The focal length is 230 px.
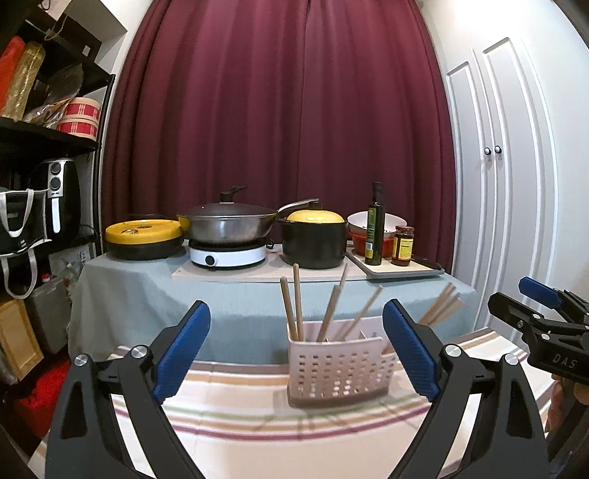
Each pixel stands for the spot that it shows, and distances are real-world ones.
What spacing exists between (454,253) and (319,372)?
111.7 centimetres

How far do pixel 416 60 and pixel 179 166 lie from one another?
131.0cm

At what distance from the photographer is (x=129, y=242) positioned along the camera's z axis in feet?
1.834

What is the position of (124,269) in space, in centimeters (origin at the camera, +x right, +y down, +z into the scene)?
(-47.9, 8.3, 52.8)

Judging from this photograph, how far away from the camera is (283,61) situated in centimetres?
92.9

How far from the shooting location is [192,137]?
3.038 feet

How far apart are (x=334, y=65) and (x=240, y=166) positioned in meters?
0.681

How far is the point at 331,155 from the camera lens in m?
1.011

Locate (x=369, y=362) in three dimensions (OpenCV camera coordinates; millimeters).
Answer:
(114, 188, 309)

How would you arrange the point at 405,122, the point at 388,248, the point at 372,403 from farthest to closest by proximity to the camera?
1. the point at 405,122
2. the point at 388,248
3. the point at 372,403

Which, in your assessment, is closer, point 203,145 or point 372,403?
point 372,403

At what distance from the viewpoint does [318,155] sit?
0.996m

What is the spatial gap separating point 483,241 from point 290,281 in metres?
0.923

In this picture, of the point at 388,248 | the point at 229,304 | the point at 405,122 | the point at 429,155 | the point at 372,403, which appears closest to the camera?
the point at 372,403

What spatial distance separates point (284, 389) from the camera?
1.205ft

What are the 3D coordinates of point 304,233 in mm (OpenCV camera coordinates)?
(29, -19, 694)

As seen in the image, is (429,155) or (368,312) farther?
(429,155)

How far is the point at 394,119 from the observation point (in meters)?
0.971

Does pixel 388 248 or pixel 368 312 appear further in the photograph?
pixel 388 248

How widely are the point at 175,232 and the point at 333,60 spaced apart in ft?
3.424

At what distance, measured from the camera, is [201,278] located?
60.4 centimetres

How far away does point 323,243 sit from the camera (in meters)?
0.699

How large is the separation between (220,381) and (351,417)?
249 mm
